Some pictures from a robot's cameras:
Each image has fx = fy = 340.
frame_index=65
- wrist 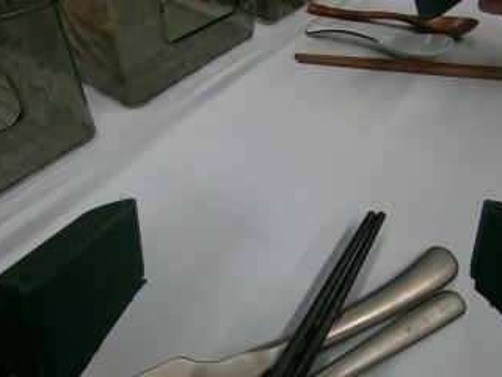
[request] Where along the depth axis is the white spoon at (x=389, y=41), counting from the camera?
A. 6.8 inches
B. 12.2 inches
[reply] B.
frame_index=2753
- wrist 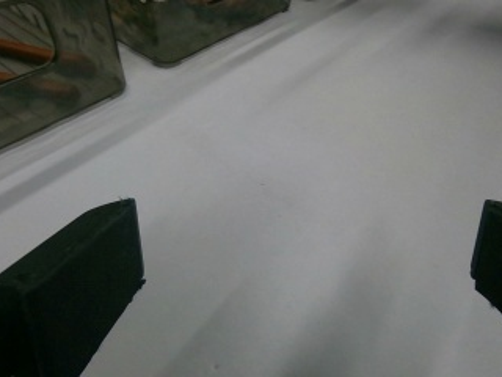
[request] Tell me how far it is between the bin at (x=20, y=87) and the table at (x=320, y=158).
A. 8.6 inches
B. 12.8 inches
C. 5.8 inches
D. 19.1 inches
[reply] C.
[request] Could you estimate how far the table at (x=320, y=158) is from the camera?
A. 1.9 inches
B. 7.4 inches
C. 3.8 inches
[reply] B.
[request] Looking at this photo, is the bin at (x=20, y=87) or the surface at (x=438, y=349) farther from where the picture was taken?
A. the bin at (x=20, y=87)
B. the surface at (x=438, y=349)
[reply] A.
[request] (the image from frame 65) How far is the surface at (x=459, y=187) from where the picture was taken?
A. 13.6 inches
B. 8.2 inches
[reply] B.
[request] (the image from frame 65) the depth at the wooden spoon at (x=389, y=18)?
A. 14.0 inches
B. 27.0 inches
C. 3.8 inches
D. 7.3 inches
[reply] A.
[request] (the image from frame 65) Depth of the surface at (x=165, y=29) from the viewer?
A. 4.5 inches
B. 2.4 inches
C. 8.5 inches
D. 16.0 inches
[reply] C.
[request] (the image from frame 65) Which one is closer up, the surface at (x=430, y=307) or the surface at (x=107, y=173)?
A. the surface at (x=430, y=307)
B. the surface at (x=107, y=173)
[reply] A.
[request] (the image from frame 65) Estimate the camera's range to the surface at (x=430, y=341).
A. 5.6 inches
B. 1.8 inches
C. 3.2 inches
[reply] A.
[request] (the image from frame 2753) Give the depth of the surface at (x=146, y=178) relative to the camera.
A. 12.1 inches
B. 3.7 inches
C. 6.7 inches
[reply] C.
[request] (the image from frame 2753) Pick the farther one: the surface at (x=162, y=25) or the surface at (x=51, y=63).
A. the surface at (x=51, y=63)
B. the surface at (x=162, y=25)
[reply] B.
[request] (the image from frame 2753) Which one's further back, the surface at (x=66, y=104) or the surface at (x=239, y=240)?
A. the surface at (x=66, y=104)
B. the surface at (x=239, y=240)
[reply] A.
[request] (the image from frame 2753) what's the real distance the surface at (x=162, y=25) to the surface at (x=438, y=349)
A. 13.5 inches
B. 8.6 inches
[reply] B.
